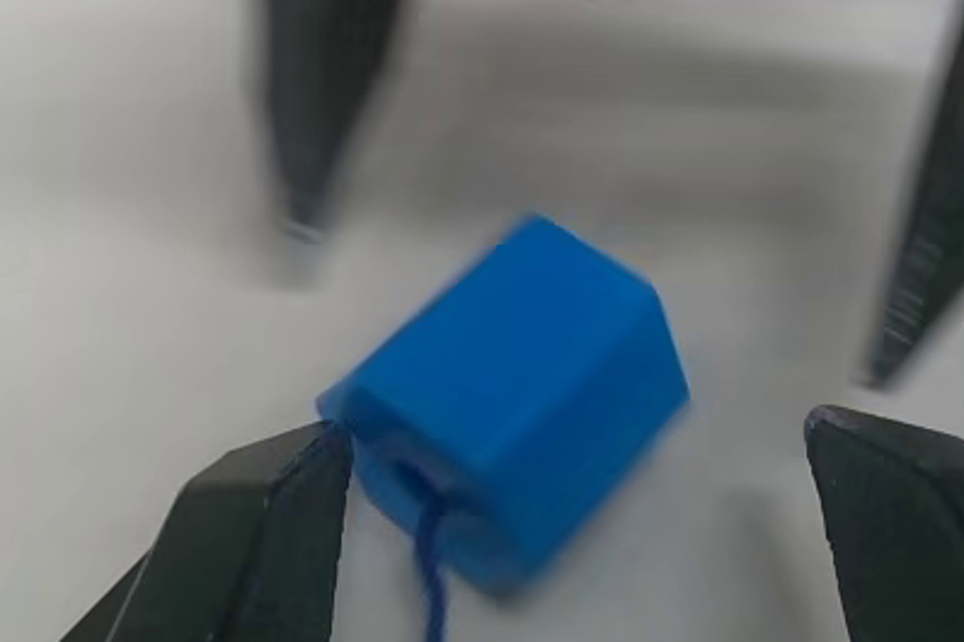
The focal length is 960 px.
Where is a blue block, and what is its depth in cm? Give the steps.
Position in the image: (531, 383)
Opposite edges: (393, 517), (653, 291)
Size in the image = √((653 - 393)² + (517 - 291)²) = 344 px
Actual size ≈ 3.7 cm
Distance = focal length × actual size / size in the image = 960 × 3.7 / 344 = 10.3 cm
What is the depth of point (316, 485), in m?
0.083
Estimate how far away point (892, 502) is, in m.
0.081
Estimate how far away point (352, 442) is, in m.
0.094
